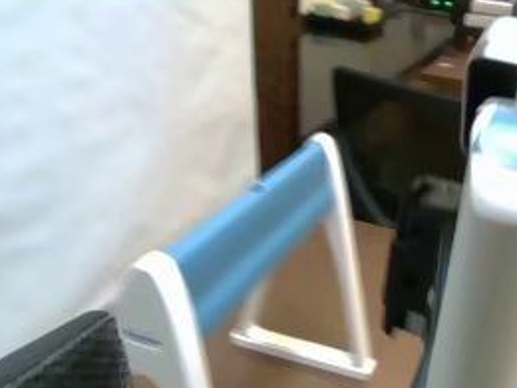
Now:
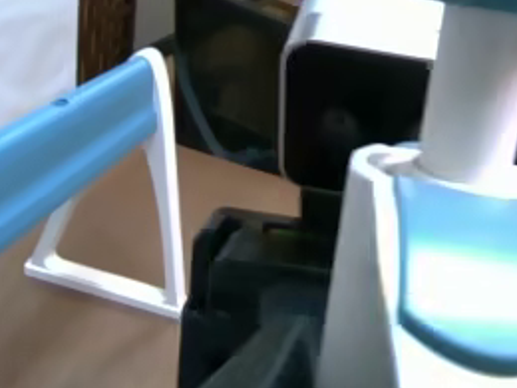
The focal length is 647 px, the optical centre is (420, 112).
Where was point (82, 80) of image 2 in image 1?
[265, 168]
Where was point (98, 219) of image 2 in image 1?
[288, 294]
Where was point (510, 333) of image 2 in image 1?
moved
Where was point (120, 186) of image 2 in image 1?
[302, 260]
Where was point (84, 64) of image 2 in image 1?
[263, 154]
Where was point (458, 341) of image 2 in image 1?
moved
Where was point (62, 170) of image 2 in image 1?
[263, 246]
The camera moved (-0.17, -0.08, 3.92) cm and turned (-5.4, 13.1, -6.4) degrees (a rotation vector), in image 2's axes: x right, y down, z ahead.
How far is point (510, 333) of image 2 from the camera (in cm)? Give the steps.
Match in image 1: it moved, so can't triangulate
Depth by eye ≈ 6.7 cm
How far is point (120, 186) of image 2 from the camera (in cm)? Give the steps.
Match in image 1: (302, 260)
Lens distortion: small
Corrected for the turn = (302, 260) rotated by (5.4, -13.1, 6.4) degrees = (129, 182)
Disparity in x = 129 − 120 = 9 px, too small to triangulate
Depth by eye ≈ 87.1 cm
